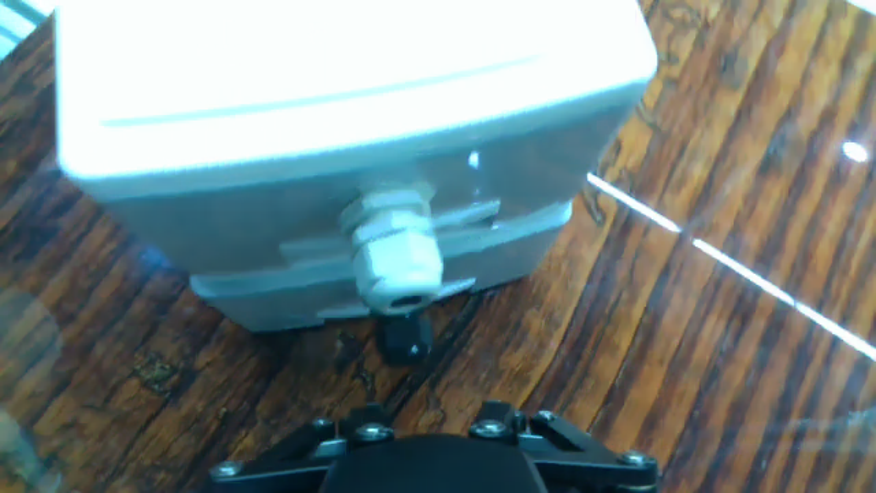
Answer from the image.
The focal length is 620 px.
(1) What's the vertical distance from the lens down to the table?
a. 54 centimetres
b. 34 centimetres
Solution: b
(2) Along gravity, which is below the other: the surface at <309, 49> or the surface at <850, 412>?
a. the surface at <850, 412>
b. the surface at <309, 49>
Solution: a
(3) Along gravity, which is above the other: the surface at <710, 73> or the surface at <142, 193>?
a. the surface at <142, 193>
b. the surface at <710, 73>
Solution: a
